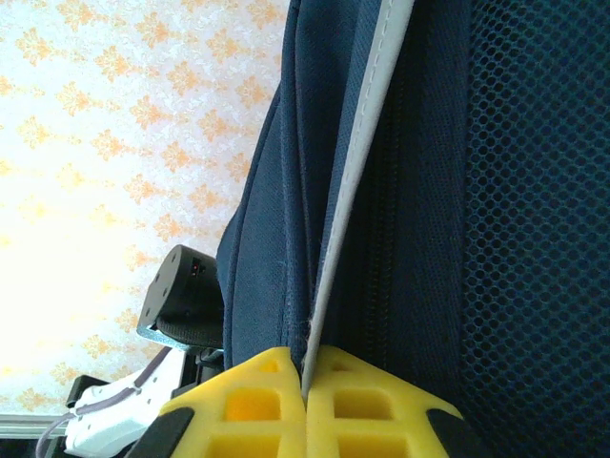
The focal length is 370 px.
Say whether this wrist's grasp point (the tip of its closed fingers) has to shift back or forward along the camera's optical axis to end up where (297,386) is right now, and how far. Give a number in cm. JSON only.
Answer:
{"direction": "back", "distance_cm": 2.3}

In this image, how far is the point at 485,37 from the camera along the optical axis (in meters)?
0.094

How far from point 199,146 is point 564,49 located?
691mm

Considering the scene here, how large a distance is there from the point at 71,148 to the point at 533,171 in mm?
777

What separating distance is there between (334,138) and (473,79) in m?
0.039

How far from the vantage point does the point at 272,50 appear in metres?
0.687

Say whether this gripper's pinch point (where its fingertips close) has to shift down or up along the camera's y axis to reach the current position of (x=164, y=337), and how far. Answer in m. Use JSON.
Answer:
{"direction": "down", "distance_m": 0.039}

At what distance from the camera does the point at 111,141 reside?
2.244 ft

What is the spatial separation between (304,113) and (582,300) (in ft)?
0.249

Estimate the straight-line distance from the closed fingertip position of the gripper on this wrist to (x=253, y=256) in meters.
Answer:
0.039

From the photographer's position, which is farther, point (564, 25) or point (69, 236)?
point (69, 236)

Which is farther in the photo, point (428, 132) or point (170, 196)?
point (170, 196)

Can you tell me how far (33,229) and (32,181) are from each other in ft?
0.303

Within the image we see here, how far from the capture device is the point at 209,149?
2.350ft

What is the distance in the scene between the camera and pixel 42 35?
624 millimetres

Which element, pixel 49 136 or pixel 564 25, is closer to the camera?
pixel 564 25

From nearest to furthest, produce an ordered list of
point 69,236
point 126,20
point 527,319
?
point 527,319 → point 126,20 → point 69,236

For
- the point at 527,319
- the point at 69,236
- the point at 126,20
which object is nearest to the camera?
the point at 527,319

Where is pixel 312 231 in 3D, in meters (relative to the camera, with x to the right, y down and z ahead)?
(0.001, 0.001, 0.085)

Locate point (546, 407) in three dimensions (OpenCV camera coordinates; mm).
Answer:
(50, 38, 78)

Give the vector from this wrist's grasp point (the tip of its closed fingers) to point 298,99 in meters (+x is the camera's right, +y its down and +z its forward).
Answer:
(-0.003, -0.067, 0.002)

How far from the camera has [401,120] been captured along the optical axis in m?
0.099

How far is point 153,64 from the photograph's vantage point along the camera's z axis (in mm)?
662

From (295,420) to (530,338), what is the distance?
5.5cm

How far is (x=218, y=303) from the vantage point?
0.234 meters

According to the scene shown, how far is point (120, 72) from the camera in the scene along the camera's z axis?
2.156 ft

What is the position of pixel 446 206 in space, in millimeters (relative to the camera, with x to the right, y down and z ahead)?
(34, -5, 92)
